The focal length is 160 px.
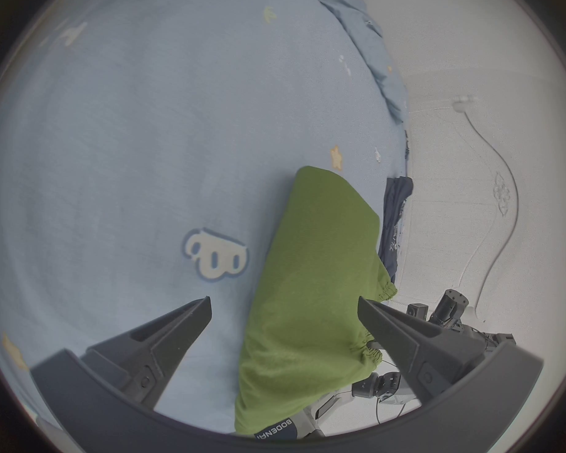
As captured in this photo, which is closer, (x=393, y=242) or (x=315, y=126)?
(x=315, y=126)

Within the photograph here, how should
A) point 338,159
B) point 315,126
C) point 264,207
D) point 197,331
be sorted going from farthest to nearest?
point 338,159 → point 315,126 → point 264,207 → point 197,331

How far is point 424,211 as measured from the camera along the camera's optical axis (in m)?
0.65

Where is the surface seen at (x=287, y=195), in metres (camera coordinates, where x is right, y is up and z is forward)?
(0.004, 0.030, 0.153)

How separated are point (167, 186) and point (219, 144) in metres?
0.05

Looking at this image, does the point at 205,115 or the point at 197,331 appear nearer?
the point at 197,331

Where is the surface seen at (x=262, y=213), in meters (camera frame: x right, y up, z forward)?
(-0.017, 0.011, 0.136)

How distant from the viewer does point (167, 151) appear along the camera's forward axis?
8.1 cm

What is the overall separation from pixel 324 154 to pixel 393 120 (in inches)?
26.69

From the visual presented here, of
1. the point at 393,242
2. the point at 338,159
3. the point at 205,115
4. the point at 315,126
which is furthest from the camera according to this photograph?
the point at 393,242

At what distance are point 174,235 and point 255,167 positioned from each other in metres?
0.08

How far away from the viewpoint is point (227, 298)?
0.391 feet

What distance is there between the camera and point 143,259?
77 mm

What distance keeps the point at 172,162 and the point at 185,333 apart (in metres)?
0.10

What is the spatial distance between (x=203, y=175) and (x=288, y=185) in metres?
0.08

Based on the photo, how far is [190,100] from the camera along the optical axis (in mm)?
83

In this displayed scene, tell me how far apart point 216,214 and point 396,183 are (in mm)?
601

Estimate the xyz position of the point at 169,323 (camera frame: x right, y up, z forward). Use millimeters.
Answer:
(-51, -43, 56)

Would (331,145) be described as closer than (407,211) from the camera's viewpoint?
Yes

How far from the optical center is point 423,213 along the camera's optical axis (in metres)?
0.65

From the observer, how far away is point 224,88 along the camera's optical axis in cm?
9.6

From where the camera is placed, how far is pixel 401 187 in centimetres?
46.7

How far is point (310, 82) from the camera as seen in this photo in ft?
0.53
